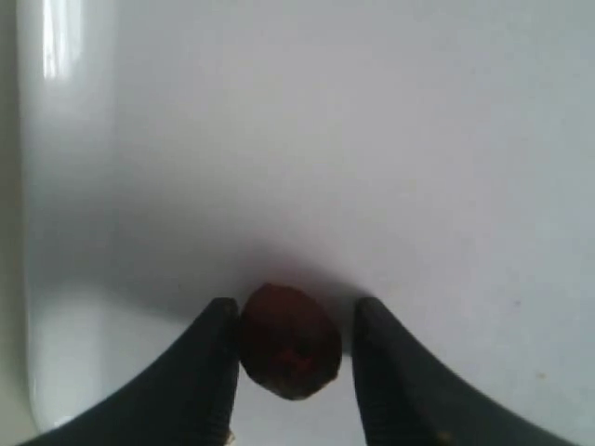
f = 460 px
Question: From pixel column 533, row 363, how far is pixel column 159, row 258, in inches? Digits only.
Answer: 4

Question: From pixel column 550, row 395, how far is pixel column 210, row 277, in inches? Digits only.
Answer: 4

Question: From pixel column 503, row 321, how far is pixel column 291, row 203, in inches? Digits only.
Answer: 2

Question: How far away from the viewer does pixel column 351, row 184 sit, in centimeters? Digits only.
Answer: 11

